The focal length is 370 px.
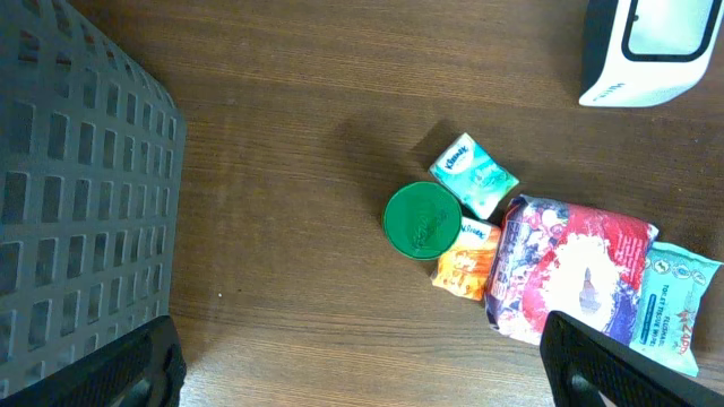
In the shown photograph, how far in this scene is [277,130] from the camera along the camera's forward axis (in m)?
0.398

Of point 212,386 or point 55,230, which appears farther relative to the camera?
point 212,386

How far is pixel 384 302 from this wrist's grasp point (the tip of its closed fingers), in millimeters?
304

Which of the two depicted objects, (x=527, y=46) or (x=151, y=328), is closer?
(x=151, y=328)

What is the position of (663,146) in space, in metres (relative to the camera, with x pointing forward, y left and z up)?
(0.384, -0.317, 0.061)

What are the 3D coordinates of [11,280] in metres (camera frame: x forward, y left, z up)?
(0.197, 0.191, -0.041)

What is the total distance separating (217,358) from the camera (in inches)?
15.55

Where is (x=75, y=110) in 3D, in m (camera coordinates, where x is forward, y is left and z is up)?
(0.231, 0.183, 0.060)

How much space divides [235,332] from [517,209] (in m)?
0.316

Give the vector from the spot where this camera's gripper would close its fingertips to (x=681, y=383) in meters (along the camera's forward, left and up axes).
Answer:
(-0.030, -0.057, 0.002)

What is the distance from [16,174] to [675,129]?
55.3 centimetres

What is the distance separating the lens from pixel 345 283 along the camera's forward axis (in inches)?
15.45

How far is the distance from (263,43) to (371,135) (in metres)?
0.157

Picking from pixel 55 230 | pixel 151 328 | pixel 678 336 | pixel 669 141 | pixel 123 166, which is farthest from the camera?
pixel 669 141

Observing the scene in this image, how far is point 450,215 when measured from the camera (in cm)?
30.9

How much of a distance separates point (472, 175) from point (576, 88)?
15.7cm

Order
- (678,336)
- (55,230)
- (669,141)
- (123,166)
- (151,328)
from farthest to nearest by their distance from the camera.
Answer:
(669,141), (678,336), (123,166), (55,230), (151,328)

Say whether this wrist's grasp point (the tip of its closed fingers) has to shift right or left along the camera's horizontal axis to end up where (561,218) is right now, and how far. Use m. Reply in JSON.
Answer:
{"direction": "right", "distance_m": 0.179}

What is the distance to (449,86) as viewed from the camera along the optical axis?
0.394 meters

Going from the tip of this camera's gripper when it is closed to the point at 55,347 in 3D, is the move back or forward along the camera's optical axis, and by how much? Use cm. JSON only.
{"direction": "forward", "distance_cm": 13.9}

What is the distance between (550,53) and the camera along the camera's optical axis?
0.391 m

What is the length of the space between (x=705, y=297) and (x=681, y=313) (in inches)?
3.08

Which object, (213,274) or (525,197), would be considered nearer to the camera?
(525,197)

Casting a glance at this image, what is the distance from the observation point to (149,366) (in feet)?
0.271

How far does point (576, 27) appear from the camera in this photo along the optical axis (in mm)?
391

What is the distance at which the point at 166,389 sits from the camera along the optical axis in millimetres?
90

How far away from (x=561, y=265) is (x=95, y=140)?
381 mm
